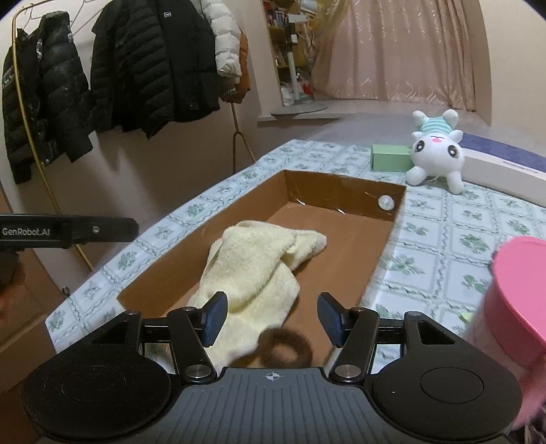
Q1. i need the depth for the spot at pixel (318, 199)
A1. about 43.3 cm

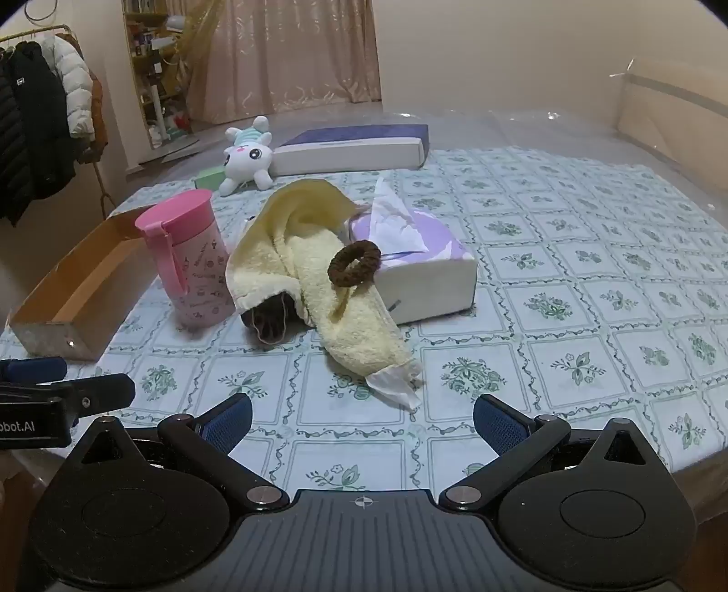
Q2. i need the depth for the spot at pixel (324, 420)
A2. about 26.1 cm

